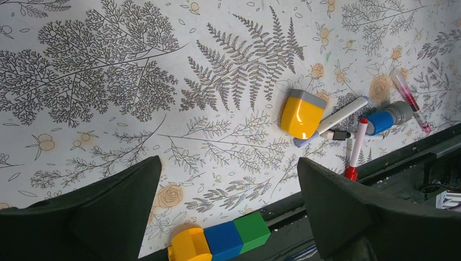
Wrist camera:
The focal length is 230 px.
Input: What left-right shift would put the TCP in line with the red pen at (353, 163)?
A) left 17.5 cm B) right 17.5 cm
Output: B
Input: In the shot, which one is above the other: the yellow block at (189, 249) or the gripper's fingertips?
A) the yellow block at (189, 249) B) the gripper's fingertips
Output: B
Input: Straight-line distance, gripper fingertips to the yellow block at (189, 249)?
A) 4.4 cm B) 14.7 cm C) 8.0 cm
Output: B
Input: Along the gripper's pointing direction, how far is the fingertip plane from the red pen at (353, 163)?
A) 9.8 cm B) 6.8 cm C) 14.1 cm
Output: A
